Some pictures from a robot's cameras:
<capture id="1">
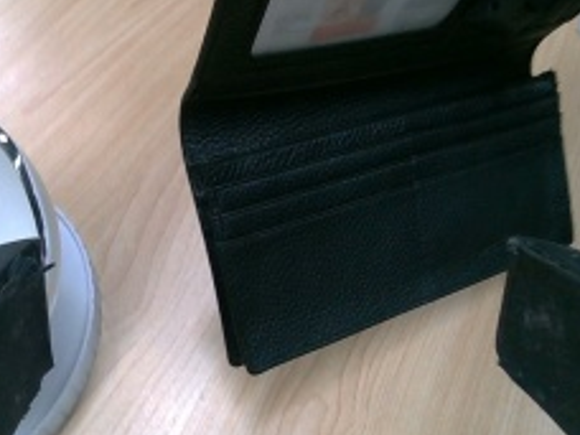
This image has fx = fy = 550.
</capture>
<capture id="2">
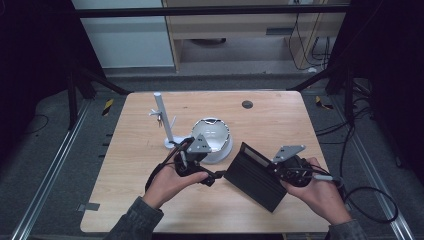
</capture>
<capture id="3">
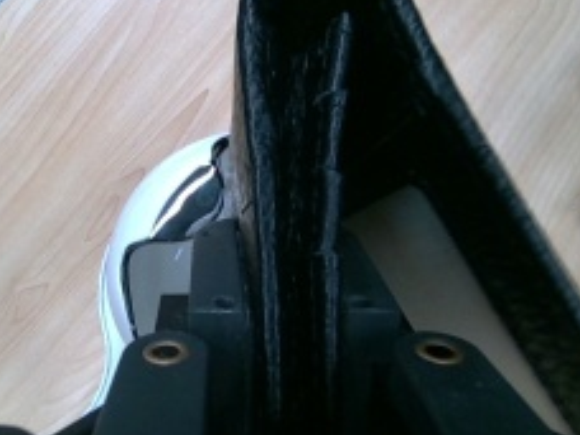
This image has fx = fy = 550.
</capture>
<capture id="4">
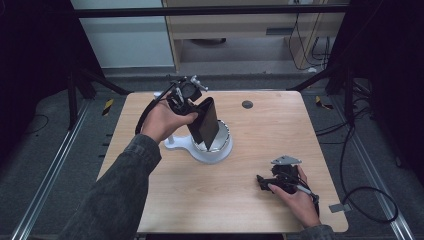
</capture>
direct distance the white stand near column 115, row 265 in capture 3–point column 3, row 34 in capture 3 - 27 centimeters
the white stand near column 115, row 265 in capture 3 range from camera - 24 centimeters
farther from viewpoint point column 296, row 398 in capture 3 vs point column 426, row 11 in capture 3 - Point column 426, row 11 in capture 3
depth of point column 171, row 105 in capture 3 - 38 centimeters
